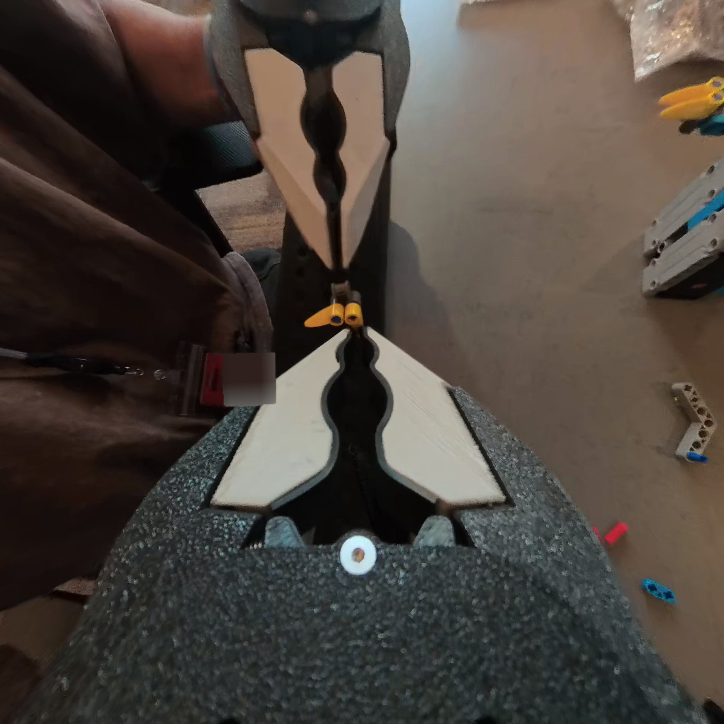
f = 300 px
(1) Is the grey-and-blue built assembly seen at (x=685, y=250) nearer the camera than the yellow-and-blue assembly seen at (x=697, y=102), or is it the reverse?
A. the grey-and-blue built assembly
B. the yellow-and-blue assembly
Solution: B
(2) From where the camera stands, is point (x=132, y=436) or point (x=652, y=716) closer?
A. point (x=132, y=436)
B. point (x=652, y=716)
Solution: B
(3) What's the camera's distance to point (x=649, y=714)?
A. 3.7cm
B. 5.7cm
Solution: A
